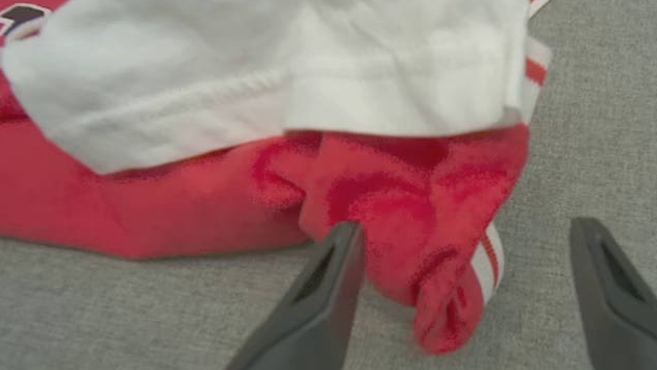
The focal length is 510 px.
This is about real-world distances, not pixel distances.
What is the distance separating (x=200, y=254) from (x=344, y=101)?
0.237 ft

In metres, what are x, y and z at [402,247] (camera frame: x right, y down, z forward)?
(0.016, 0.014, 0.112)

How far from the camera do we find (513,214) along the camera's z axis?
0.483 ft

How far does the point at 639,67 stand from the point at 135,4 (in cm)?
16.0

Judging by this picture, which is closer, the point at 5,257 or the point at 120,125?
the point at 120,125

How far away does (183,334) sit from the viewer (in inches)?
6.04

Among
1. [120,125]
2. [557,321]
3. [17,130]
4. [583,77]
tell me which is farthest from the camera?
[17,130]

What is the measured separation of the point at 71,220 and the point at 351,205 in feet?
0.311

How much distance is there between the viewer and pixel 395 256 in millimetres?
113

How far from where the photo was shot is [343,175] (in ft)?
0.384

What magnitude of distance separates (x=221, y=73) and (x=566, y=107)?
0.363 feet

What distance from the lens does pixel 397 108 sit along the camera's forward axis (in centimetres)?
10.8

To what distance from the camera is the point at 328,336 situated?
0.084 metres

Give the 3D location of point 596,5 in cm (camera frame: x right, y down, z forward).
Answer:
(10.7, -7.3, 19.0)

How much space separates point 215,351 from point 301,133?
0.211ft

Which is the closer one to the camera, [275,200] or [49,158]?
[275,200]

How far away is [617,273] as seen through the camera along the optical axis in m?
0.081

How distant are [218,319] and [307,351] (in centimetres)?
7.9

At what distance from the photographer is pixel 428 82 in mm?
102

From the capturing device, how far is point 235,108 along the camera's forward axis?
13.8 centimetres

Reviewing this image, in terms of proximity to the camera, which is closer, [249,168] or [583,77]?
[249,168]

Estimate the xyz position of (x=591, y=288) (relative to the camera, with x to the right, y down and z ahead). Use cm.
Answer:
(4.5, 1.8, 8.2)

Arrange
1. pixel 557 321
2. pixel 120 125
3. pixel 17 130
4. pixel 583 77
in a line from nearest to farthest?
1. pixel 557 321
2. pixel 120 125
3. pixel 583 77
4. pixel 17 130
